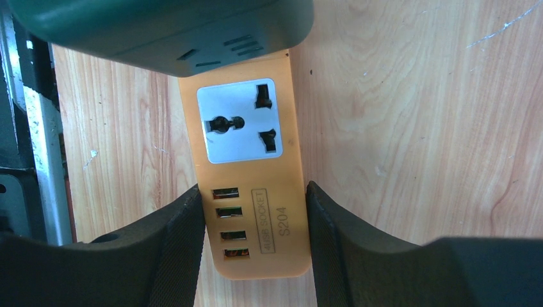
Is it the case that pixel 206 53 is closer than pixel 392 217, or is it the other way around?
pixel 206 53

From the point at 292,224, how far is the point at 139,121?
10.4cm

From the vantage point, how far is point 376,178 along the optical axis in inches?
5.86

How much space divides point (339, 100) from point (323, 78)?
0.045 feet

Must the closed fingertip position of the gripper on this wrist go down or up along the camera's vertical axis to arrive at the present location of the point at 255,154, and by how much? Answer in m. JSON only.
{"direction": "up", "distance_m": 0.018}

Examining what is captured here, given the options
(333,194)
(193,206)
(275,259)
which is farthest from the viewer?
(333,194)

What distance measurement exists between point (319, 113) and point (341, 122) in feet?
0.040

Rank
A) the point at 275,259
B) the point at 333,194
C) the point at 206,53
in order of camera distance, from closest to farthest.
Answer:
the point at 206,53
the point at 275,259
the point at 333,194

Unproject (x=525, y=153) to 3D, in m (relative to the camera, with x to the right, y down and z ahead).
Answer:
(0.128, 0.001, 0.137)

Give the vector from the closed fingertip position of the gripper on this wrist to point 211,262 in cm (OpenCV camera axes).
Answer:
(-3.0, 5.0, 2.5)

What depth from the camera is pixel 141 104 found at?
0.510ft

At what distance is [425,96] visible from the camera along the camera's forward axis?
0.137 meters

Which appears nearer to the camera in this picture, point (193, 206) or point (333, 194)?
point (193, 206)

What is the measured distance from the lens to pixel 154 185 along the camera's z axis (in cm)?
16.6

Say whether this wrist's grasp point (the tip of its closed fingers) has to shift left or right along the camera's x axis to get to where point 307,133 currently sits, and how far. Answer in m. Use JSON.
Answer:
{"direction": "right", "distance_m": 0.026}

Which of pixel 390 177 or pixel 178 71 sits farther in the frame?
pixel 390 177

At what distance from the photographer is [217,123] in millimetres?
119

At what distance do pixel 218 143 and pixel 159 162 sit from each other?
60 millimetres

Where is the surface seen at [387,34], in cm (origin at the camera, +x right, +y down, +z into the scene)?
(5.7, -5.7, 13.2)

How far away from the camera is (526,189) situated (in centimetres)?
14.1

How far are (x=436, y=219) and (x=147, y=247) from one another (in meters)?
0.147

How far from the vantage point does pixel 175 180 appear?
16.4 cm

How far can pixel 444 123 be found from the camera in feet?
0.454

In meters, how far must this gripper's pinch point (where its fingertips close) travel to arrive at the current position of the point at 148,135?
0.071

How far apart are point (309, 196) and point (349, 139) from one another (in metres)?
0.040

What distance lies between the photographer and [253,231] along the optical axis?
13.0cm

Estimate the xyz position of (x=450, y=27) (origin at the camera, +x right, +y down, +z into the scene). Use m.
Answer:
(0.085, -0.059, 0.128)
